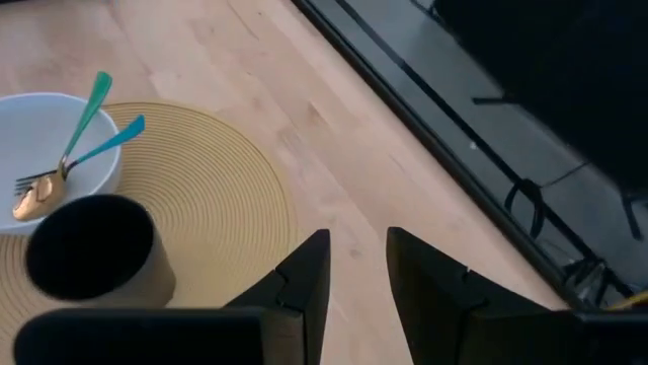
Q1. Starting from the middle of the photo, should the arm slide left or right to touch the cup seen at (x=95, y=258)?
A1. Left.

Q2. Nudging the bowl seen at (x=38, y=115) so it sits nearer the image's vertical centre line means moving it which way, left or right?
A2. Right.

